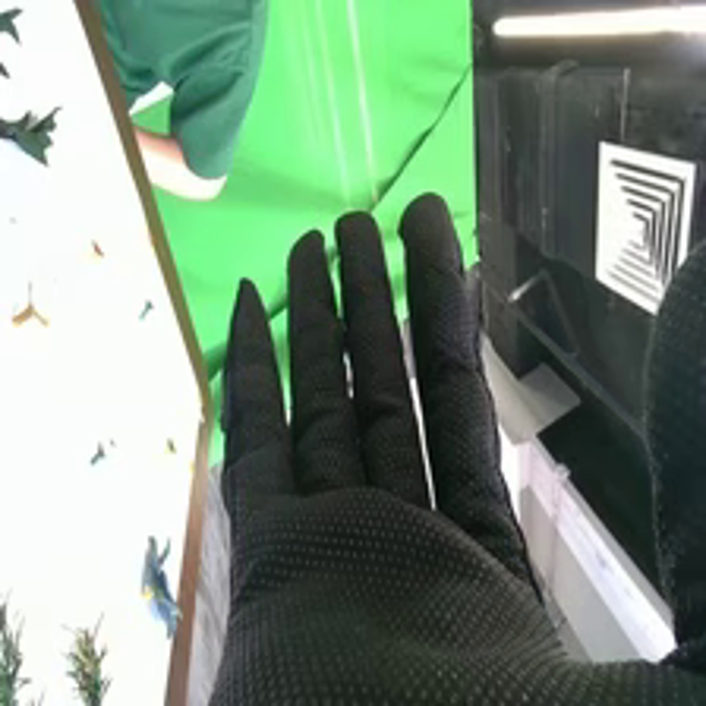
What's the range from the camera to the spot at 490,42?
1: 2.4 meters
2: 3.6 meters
1
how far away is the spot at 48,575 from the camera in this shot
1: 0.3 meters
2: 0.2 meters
2
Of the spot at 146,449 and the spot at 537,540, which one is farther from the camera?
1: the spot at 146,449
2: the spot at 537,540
2
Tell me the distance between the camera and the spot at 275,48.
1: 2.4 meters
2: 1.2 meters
2
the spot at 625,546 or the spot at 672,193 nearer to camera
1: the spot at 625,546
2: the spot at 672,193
2
